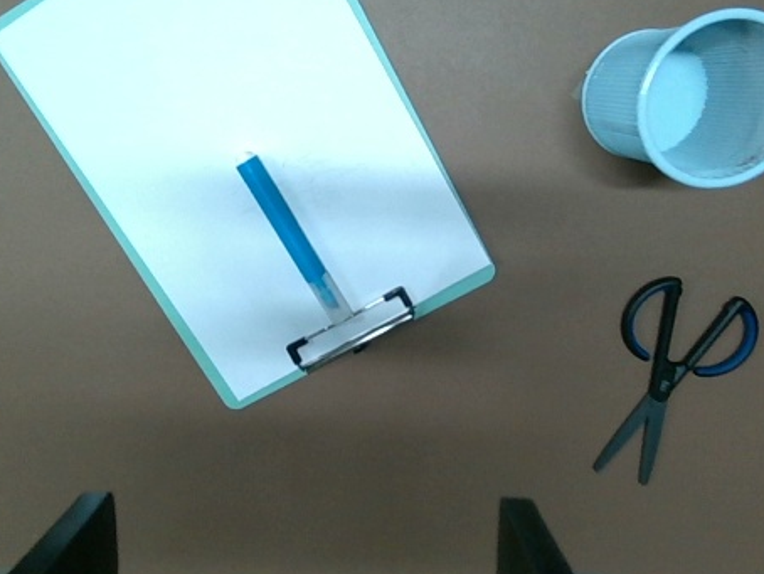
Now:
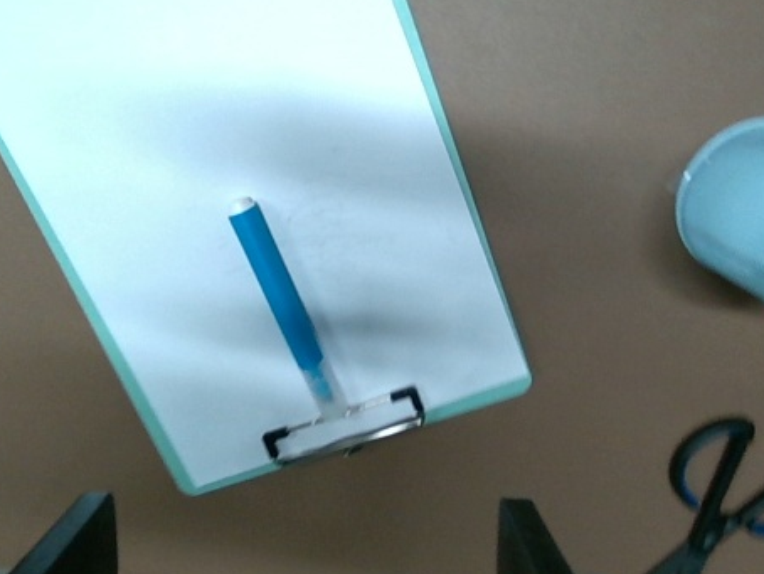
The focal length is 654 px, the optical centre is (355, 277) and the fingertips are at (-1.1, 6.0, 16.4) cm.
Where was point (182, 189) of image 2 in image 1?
[198, 152]
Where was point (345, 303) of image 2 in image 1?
[336, 226]
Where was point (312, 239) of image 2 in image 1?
[303, 177]
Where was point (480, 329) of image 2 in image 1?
[446, 232]
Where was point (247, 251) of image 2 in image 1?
[254, 191]
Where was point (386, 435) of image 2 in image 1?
[385, 331]
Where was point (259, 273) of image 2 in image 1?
[266, 208]
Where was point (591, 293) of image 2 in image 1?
[530, 190]
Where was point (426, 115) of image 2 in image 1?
[376, 66]
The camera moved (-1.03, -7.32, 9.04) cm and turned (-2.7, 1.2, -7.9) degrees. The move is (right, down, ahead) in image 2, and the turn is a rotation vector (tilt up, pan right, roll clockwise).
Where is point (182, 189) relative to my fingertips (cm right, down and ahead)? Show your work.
Same point in image 1: (198, 152)
Lens distortion: small
With the camera's turn undone = (198, 152) rotated by (2.7, -1.2, 7.9) degrees = (203, 97)
Disparity in y = 97 - 189 = -92 px
Pixels from centre = 97 - 277 = -180 px
Depth = (focal length * move down - pixels from centre * move ahead) / disparity = (654 * (-7.32) - (-180) * 9.04) / (-92) = (-4787.28 - (-1627.2)) / (-92) = -3160.08 / (-92) = 34.3 cm
Right of the camera = (x - centre x) * depth / focal length = (182 - 355) * 34.3 / 654 = -9.1 cm
Down from the camera = (y - centre y) * depth / focal length = (189 - 277) * 34.3 / 654 = -4.6 cm
Offset = (right, down, depth) - fingertips = (-9.1, -4.6, 34.3) - (-1.1, 6.0, 16.4) = (-8.0, -10.6, 17.9) cm
Between the fingers? no
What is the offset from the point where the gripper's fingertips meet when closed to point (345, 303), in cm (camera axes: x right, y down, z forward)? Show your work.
Same point in image 1: (336, 226)
Lens distortion: small
With the camera's turn undone = (336, 226) rotated by (2.7, -1.2, 7.9) degrees = (332, 192)
Disparity in y = 192 - 303 = -111 px
Pixels from centre = 192 - 277 = -85 px
Depth = (focal length * move down - pixels from centre * move ahead) / disparity = (654 * (-7.32) - (-85) * 9.04) / (-111) = (-4787.28 - (-768.4)) / (-111) = -4018.88 / (-111) = 36.2 cm
Right of the camera = (x - centre x) * depth / focal length = (345 - 355) * 36.2 / 654 = -0.6 cm
Down from the camera = (y - centre y) * depth / focal length = (303 - 277) * 36.2 / 654 = 1.4 cm
Offset = (right, down, depth) - fingertips = (-0.6, 1.4, 36.2) - (-1.1, 6.0, 16.4) = (0.5, -4.6, 19.8) cm
Between the fingers? no
